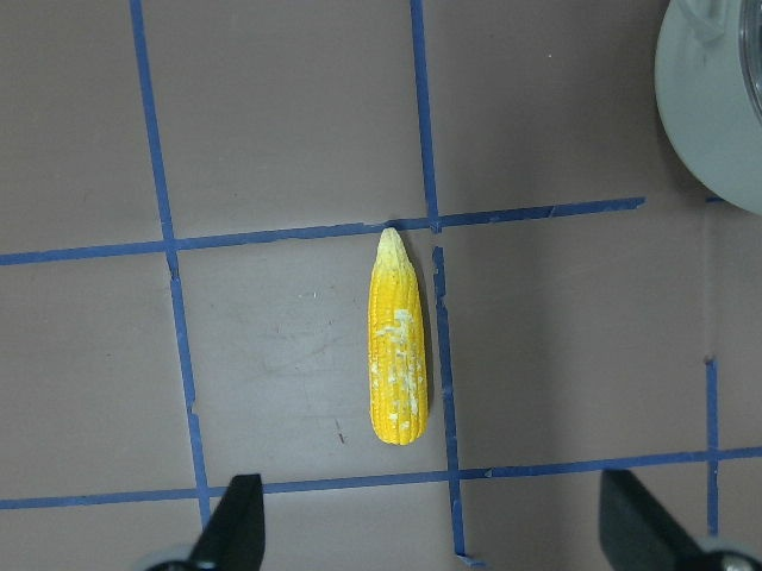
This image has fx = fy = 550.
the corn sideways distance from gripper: Left: 0.5 cm.
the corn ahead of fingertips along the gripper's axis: 28.6 cm.
